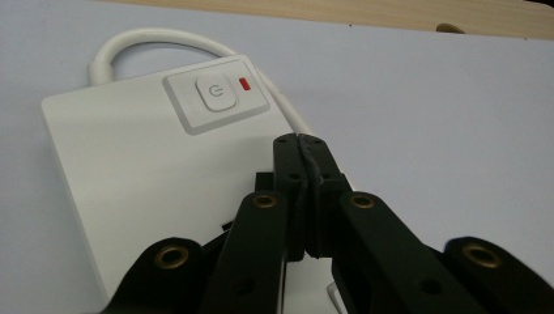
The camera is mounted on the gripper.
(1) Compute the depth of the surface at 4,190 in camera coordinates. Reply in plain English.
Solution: 10.6 cm, roughly.
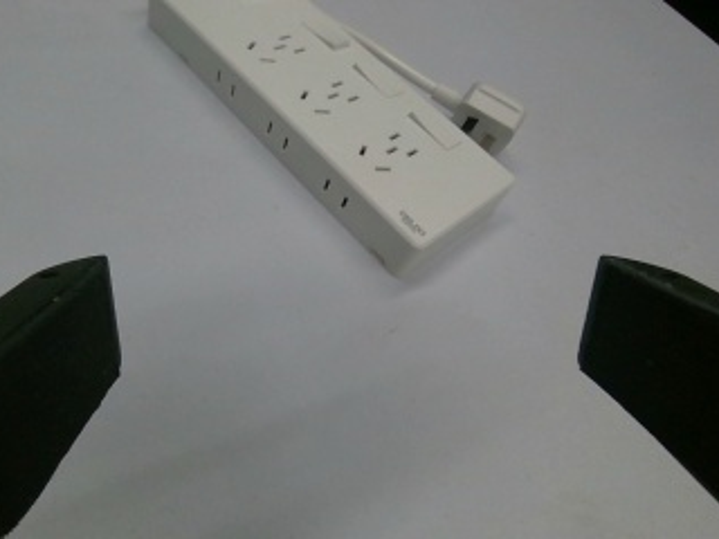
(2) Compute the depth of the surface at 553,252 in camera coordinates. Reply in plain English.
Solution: 27.5 cm, roughly.
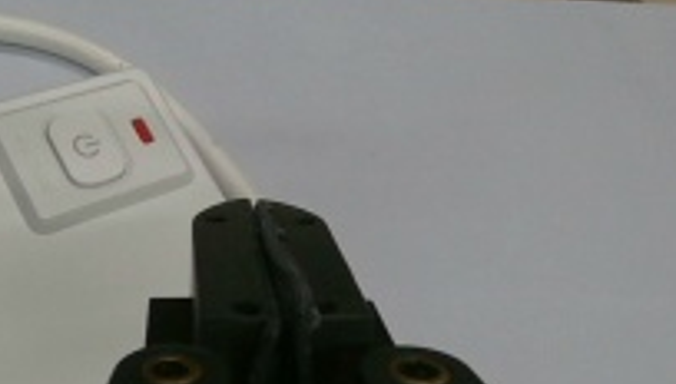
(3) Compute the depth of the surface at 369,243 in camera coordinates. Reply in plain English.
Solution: 20.2 cm, roughly.
